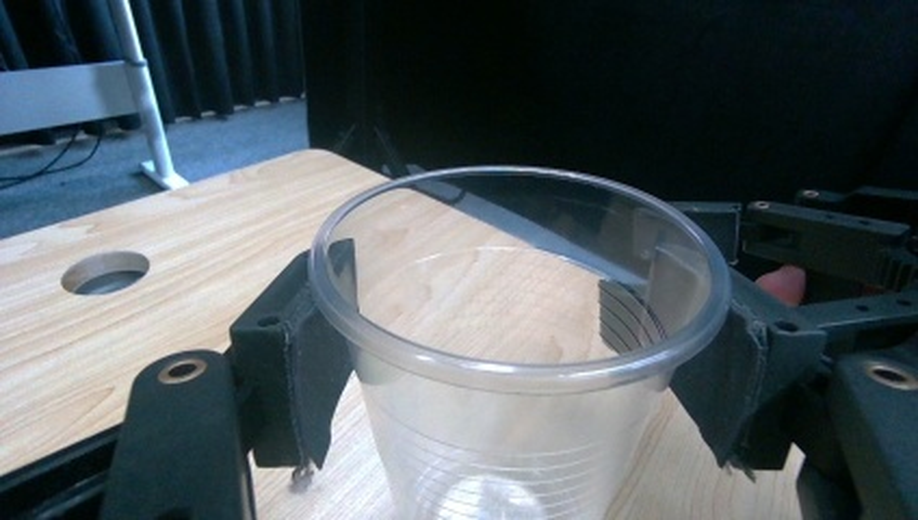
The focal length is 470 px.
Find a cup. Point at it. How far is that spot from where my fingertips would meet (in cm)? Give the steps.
Where the fingertips would meet: at (501, 287), depth ≈ 11.2 cm
Cup: at (525, 297), depth ≈ 14.3 cm
Forward = object depth - fingertip depth = 14.3 - 11.2 = 3.1 cm
Right of the fingertips ≈ 1.0 cm
Down from the fingertips ≈ 0.5 cm
Total distance = √(forward² + right² + down²) = √(3.1² + 1.0² + 0.5²) = 3.3 cm
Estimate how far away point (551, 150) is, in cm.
122.6
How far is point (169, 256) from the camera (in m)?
0.338
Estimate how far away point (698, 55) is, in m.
0.914
